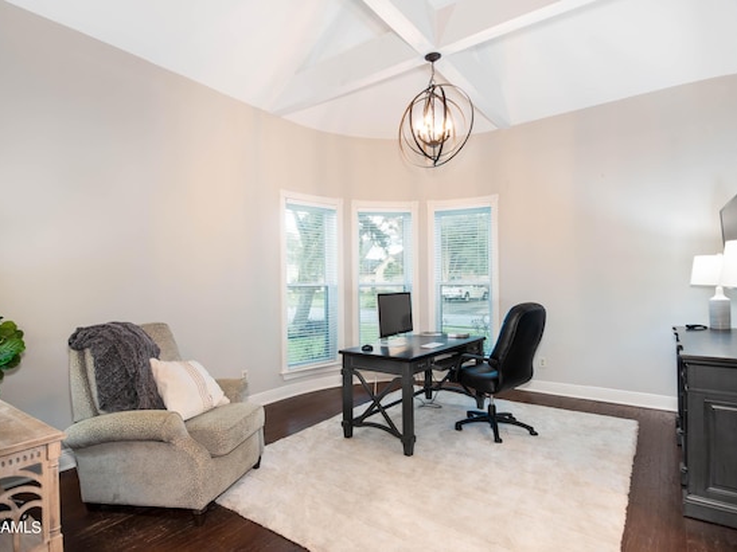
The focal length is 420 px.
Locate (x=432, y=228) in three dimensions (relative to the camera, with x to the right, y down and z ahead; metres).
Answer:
(0.79, -0.59, 5.29)

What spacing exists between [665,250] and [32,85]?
17.5ft

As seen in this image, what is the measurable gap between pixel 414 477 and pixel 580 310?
2785mm

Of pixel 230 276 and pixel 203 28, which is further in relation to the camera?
pixel 230 276

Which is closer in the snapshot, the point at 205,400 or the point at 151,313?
the point at 205,400

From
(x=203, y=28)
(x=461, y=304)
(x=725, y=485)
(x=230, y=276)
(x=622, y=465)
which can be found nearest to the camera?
(x=725, y=485)

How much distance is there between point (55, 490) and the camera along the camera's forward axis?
1488 mm

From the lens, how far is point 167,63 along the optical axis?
348 cm

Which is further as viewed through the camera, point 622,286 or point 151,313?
point 622,286

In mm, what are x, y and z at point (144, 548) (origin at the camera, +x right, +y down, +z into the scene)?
(-1085, 1322, 2014)

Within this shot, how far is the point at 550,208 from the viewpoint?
4.66 m

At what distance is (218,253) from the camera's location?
396 centimetres

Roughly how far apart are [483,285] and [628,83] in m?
2.47

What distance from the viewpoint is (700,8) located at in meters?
3.41

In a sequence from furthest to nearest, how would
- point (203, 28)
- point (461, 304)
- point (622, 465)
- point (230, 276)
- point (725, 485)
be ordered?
point (461, 304) > point (230, 276) > point (203, 28) > point (622, 465) > point (725, 485)

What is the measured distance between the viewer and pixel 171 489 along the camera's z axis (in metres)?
2.22

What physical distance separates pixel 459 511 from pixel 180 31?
3.93 meters

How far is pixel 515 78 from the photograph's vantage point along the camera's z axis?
4.37 meters

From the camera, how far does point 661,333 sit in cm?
411

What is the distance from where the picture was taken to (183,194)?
3.65m

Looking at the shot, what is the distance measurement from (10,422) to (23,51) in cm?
250

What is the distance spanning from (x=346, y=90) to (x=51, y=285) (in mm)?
2905

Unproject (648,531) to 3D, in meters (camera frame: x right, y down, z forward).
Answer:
(1.41, 1.29, 2.16)
